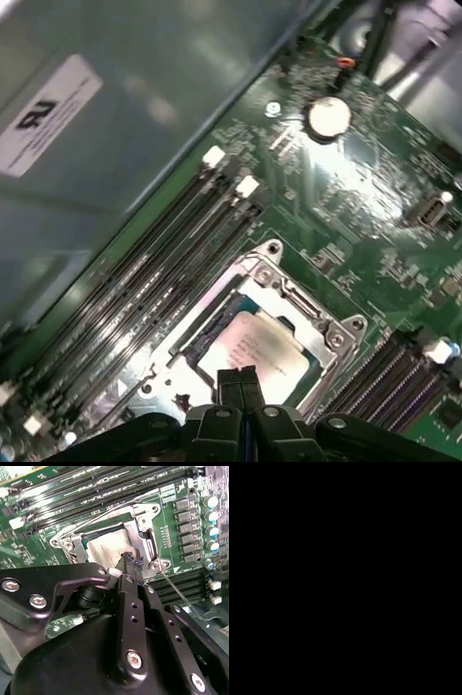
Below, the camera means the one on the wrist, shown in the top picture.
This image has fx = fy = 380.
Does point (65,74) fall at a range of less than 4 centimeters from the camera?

Nope

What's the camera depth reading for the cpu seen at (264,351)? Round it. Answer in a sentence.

It's roughly 18 centimeters from the lens.

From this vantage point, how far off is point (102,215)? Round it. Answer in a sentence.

It's about 16 centimeters away.

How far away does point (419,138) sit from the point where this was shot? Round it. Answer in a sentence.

Point (419,138) sits about 19 centimeters away.

